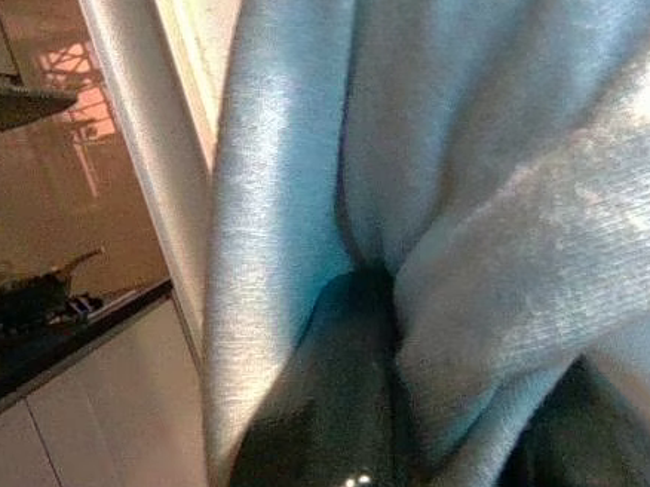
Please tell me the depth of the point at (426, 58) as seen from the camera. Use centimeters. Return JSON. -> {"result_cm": 7.4}
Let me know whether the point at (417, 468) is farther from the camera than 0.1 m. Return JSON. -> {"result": false}
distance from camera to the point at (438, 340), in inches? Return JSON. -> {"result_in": 2.6}
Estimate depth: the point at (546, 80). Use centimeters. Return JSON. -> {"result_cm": 6.2}
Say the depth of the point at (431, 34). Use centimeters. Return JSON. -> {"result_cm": 7.4}
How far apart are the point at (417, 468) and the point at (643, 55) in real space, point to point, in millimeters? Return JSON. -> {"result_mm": 50}
